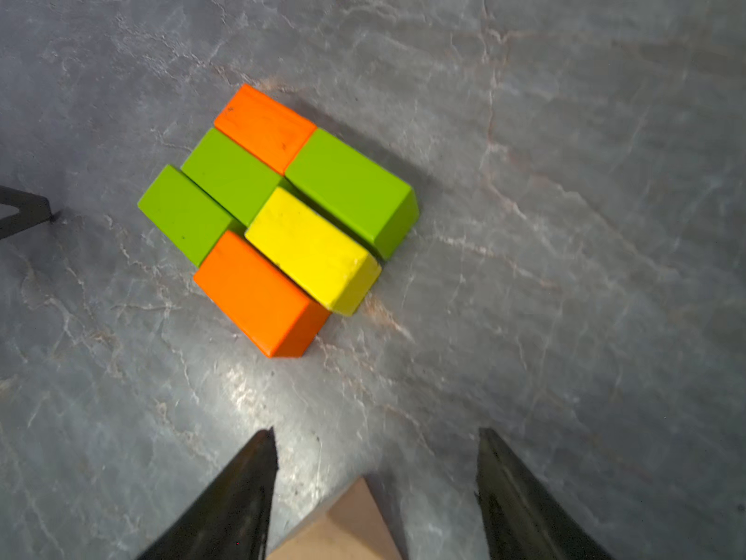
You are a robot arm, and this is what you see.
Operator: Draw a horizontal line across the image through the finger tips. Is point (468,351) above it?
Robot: yes
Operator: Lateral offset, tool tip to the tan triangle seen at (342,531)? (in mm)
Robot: 10 to the left
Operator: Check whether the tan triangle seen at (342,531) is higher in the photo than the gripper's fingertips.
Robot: no
